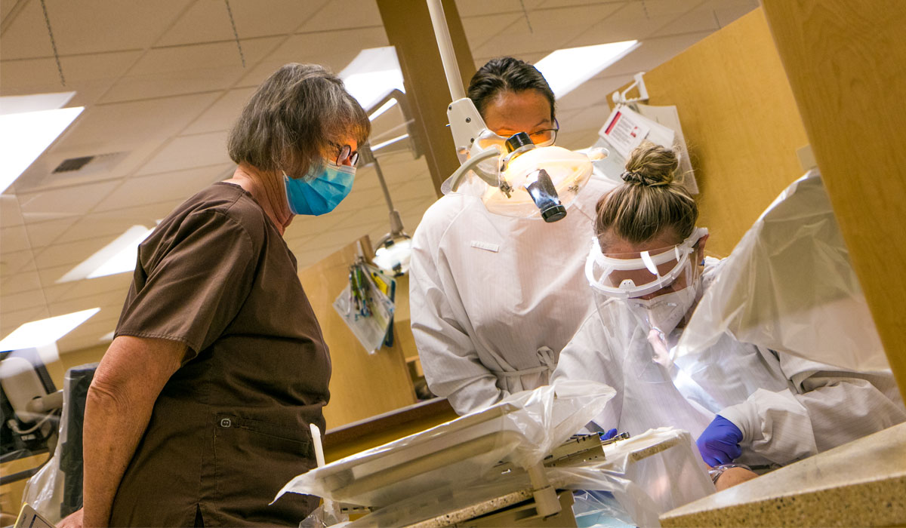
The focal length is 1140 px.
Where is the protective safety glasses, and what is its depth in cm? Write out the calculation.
Position in the image: (642, 269)
Edges: (587, 277), (694, 262)
Apparent size = sqrt((694 - 587)**2 + (277 - 262)**2) = 108 px
True size ~ 16.0 cm
Distance from the camera = focal length * true size / apparent size = 1140 * 16.0 / 108 = 168.9 cm
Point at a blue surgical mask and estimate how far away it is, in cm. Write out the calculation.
Position in the image: (318, 188)
Edges: (289, 203), (354, 173)
Apparent size = sqrt((354 - 289)**2 + (203 - 173)**2) = 72 px
True size ~ 10.6 cm
Distance from the camera = focal length * true size / apparent size = 1140 * 10.6 / 72 = 167.8 cm
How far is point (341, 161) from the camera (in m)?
1.690
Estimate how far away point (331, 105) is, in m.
1.647
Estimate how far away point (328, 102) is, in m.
1.648
